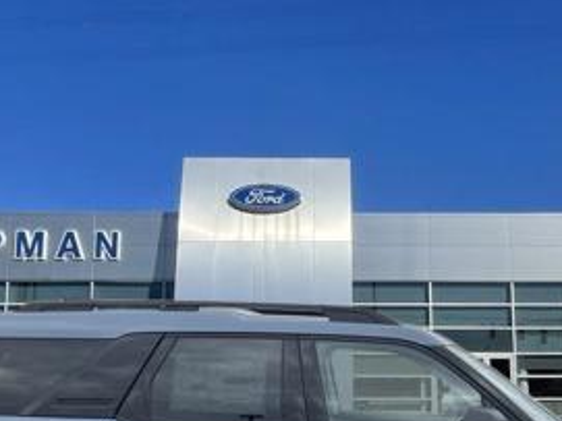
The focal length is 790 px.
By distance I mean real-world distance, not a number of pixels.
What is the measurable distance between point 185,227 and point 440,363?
20864 mm

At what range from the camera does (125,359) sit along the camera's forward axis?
4187 mm

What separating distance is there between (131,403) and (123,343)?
13.2 inches

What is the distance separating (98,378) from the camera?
4.16 m

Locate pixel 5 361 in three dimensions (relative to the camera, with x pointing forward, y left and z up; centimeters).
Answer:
(425, 146, -81)

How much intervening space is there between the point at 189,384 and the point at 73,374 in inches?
24.5

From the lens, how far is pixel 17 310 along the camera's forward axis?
4.63 metres

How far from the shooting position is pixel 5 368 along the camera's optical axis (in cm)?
423

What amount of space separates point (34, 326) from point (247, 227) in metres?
20.1

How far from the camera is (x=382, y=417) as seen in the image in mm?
4014

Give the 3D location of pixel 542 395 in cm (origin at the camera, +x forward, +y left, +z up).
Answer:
(2419, -838, -593)

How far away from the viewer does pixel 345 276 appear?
23473 mm

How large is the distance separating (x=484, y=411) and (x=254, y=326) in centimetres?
129

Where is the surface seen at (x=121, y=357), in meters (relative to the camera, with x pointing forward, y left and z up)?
(4.19, 0.84, -0.79)

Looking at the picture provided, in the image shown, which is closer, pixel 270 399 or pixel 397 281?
pixel 270 399

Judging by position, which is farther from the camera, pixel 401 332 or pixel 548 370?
pixel 548 370

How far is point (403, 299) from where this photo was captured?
2523 cm

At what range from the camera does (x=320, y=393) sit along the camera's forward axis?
158 inches

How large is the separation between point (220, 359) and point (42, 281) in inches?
935

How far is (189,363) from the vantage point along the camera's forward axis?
4148 mm
